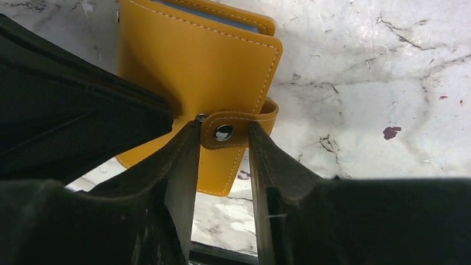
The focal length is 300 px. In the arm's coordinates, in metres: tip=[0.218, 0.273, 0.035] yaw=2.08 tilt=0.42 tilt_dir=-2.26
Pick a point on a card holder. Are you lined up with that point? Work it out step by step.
Card holder: at (204, 54)
Spot straight below the gripper: (225, 129)
Error right in the image: about -0.008 m
Error up in the image: about 0.039 m
Image right, in the arm's axes = (cos(yaw), sin(yaw)) = (cos(2.08), sin(2.08)) = (-0.487, 0.873)
Image up, in the arm's axes = (-sin(yaw), cos(yaw)) = (-0.873, -0.487)
Move = error right * image right + error up * image up = -0.008 * (-0.487, 0.873) + 0.039 * (-0.873, -0.487) = (-0.030, -0.026) m
Goal = tip + move = (0.218, 0.273) + (-0.030, -0.026) = (0.188, 0.247) m
Distance to move = sqrt((-0.030)^2 + (-0.026)^2) = 0.040 m
Lined up (within 0.02 m)? 0.040 >= 0.02, so no
